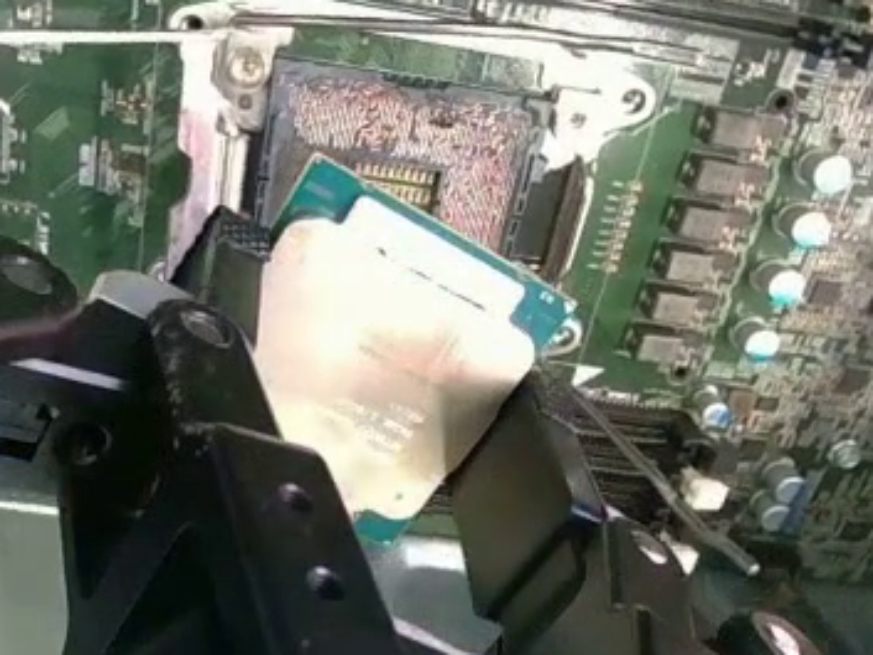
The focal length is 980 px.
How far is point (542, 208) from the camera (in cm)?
22.0
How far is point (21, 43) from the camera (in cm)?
20.3
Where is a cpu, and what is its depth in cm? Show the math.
Location: (377, 367)
Endpoints: (270, 243), (484, 431)
Size in the image = √((484 - 270)² + (431 - 243)²) = 285 px
True size ≈ 4.5 cm
Distance from the camera = focal length · true size / size in the image = 980 · 4.5 / 285 = 15.5 cm
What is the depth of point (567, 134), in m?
0.208
